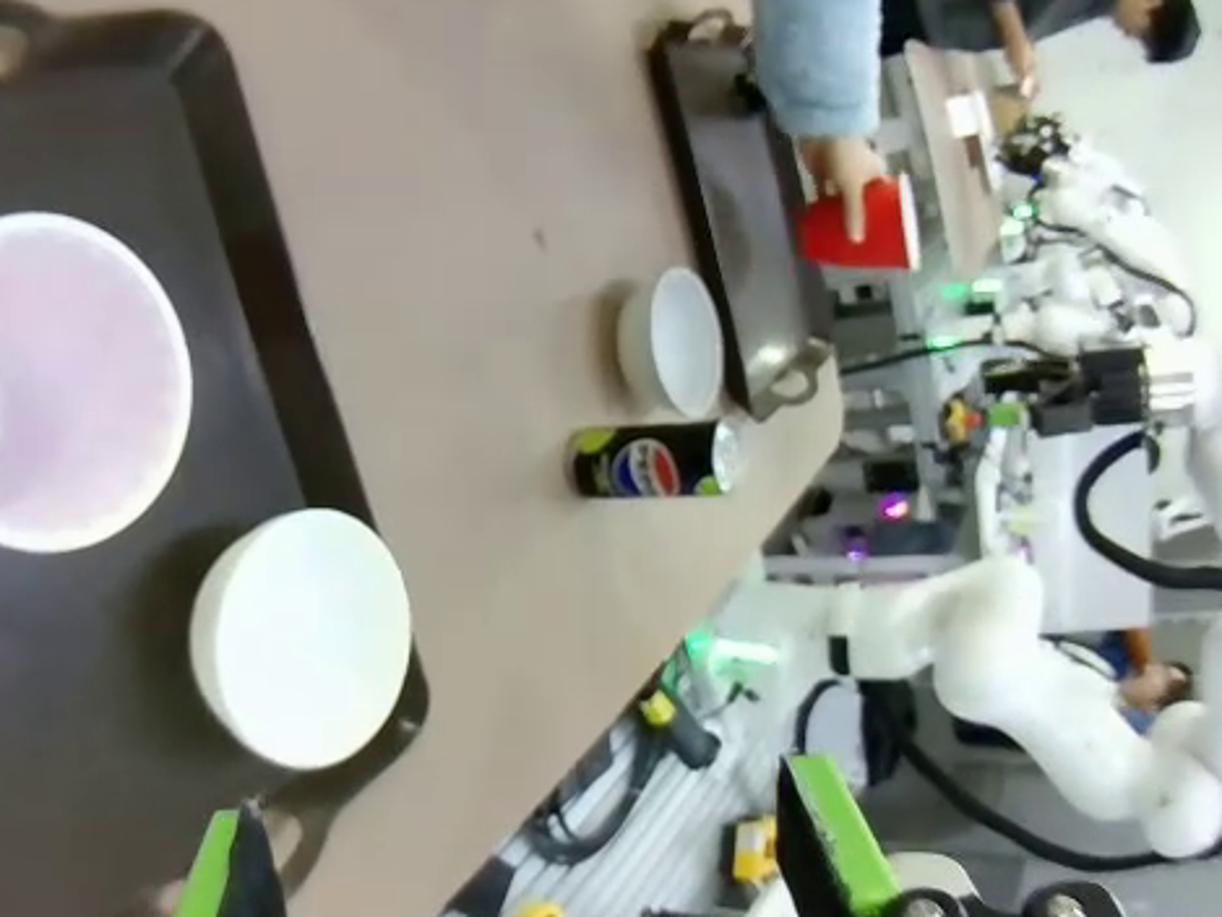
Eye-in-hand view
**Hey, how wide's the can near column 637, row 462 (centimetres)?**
I'd estimate 4.8 cm.

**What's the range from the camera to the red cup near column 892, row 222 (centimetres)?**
Estimated at 84.2 cm.

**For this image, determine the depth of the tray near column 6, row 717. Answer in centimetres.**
Estimated at 33.2 cm.

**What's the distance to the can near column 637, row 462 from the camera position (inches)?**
The can near column 637, row 462 sits about 24.2 in away.

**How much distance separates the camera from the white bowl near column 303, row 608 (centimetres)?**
Maybe 39.5 cm.

